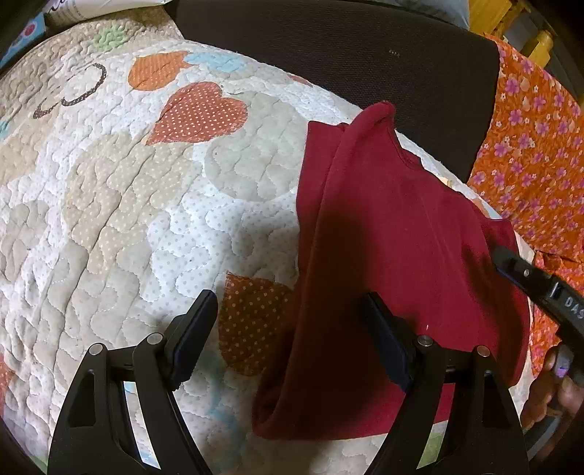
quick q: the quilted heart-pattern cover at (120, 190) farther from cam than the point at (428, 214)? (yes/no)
No.
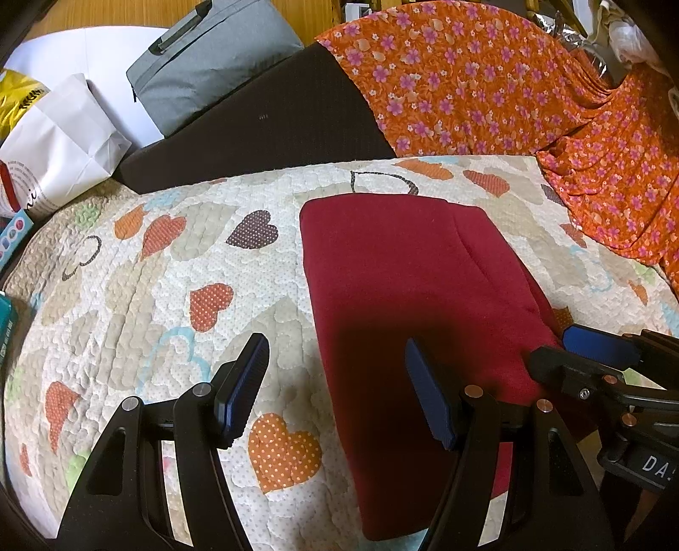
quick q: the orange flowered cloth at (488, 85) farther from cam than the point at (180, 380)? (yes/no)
Yes.
